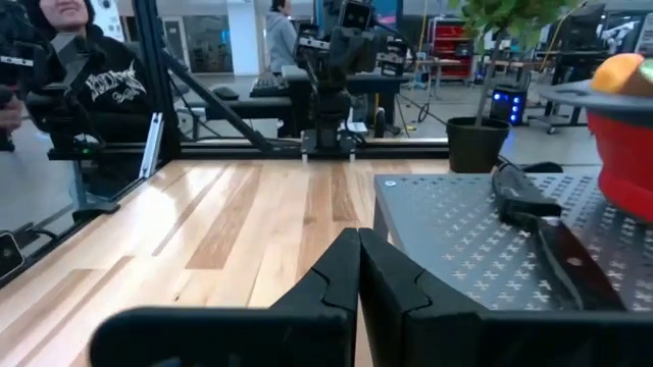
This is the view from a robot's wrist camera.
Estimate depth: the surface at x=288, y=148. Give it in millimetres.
761 millimetres
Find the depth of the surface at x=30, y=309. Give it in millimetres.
327 millimetres
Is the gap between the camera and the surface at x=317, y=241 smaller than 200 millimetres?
nope
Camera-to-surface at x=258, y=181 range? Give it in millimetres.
637 millimetres
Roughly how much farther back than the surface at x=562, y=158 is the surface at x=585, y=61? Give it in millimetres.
743 millimetres
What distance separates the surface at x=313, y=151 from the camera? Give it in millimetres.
747 millimetres
